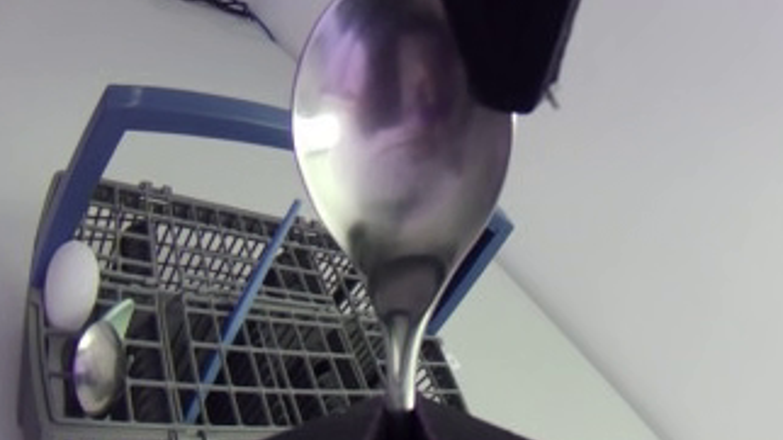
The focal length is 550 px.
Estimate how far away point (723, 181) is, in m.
0.624
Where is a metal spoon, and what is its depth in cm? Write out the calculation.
Location: (400, 122)
Opposite edges: (320, 218), (509, 148)
Span in the image = √((509 - 320)² + (218 - 148)²) = 202 px
Real span ≈ 4.0 cm
Depth = focal length × real span / span in the image = 550 × 4.0 / 202 = 10.9 cm
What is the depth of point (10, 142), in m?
0.388
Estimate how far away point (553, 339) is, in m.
0.722
